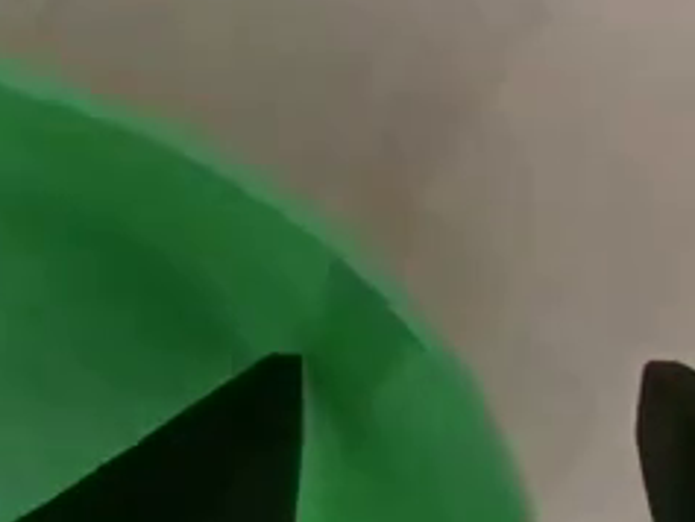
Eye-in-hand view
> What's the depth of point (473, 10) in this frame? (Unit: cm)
11.4 cm
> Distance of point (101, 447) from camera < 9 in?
yes
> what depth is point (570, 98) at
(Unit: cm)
12.1 cm
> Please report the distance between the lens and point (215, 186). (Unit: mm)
111 mm
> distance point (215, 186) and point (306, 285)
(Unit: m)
0.017 m
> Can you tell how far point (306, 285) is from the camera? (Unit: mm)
118 mm
